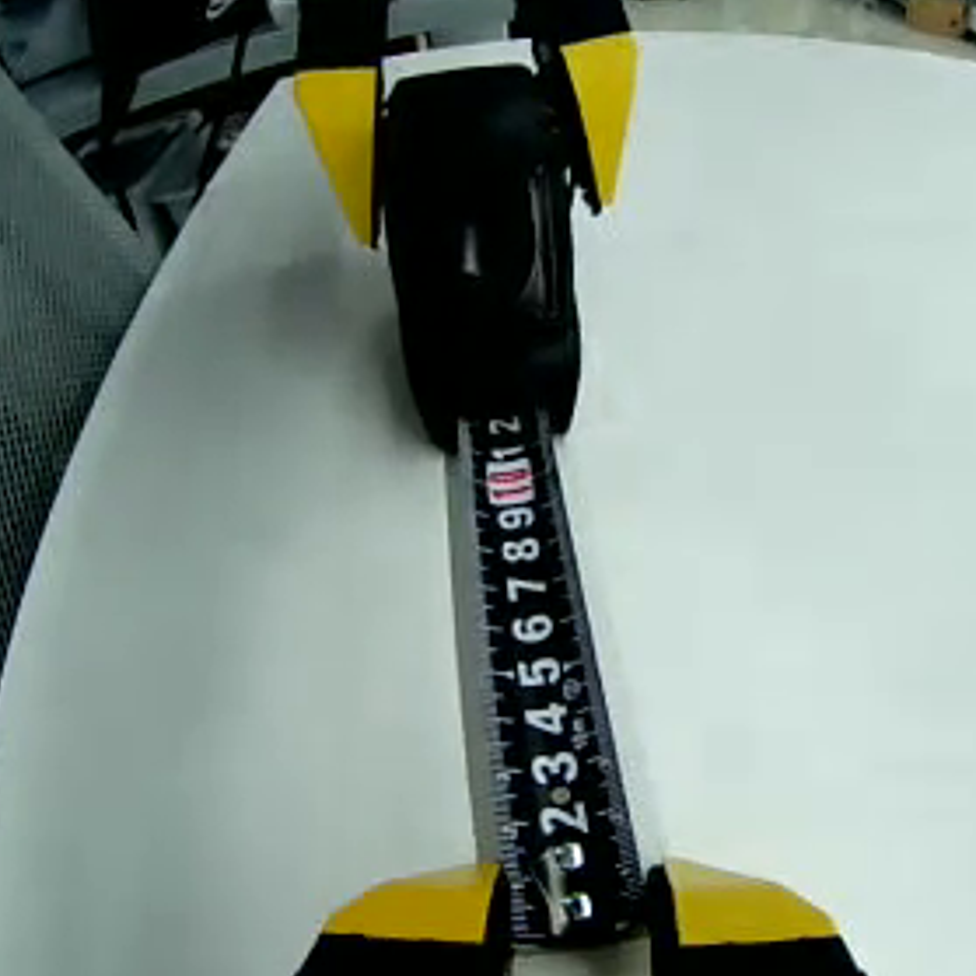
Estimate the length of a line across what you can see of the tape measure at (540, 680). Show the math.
True size ≈ 2.3 cm
Edge pixels: (477, 692), (597, 670)
Size in pixels = √((597 - 477)² + (692 - 670)²) = 122 px
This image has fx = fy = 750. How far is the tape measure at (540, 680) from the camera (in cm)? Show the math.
Distance from the camera = focal length · true size / size in pixels = 750 · 2.3 / 122 = 14.1 cm
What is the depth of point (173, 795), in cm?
13.4
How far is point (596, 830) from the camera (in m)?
0.119
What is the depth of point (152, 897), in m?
0.120
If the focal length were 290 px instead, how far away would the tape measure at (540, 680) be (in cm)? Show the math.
Distance from the camera = focal length · true size / size in pixels = 290 · 2.3 / 122 = 5.5 cm
